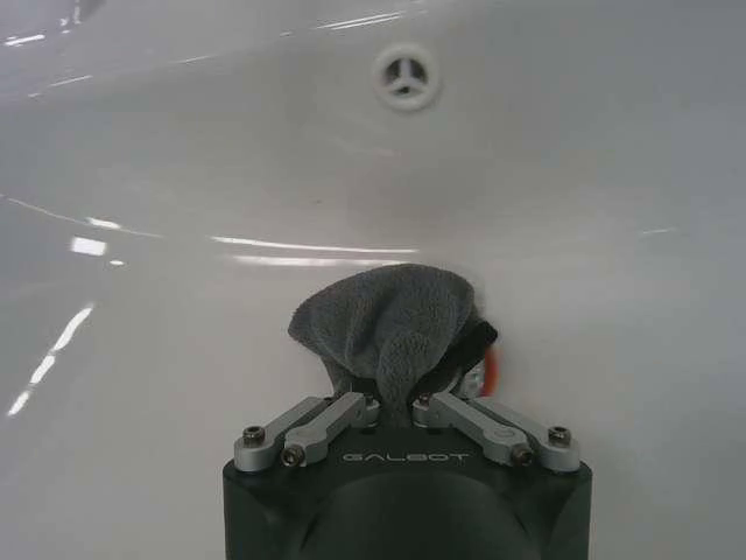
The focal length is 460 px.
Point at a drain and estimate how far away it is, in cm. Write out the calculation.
Pixel: (405, 88)
Edges: (373, 77), (438, 77)
Span in the image = 438 - 373 = 65 px
Actual span ~ 3.0 cm
Distance from the camera = focal length * actual span / span in the image = 460 * 3.0 / 65 = 21.2 cm
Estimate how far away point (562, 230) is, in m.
0.225
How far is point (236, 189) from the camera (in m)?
0.260
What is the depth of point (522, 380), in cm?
22.7
